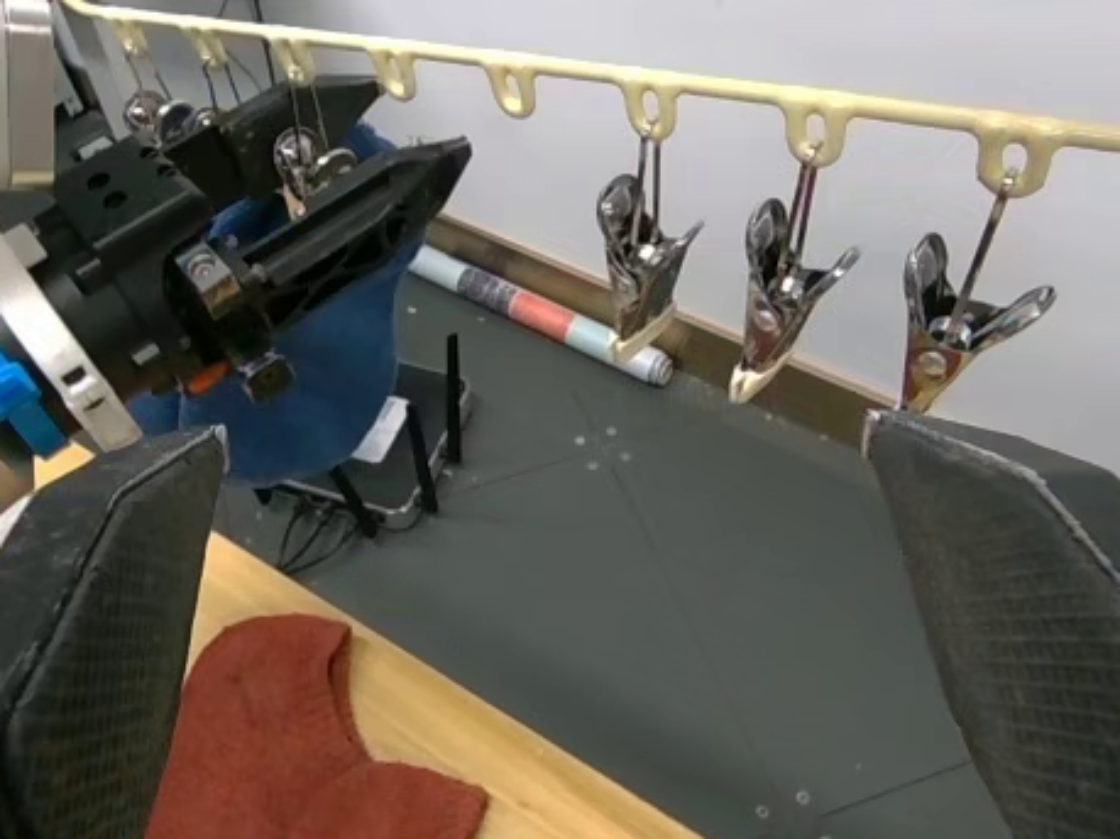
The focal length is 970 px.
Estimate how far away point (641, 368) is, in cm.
129.9
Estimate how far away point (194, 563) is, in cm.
9.4
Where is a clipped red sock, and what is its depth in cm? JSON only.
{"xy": [265, 737], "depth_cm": 37.1}
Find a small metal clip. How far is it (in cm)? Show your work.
Position in the image: (962, 333)
Endpoints: (918, 245), (999, 343)
Span in pixels = √((999 - 918)² + (343 - 245)²) = 127 px
True span ≈ 2.6 cm
Distance = focal length × true span / span in pixels = 970 × 2.6 / 127 = 19.9 cm
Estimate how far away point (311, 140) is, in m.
0.266
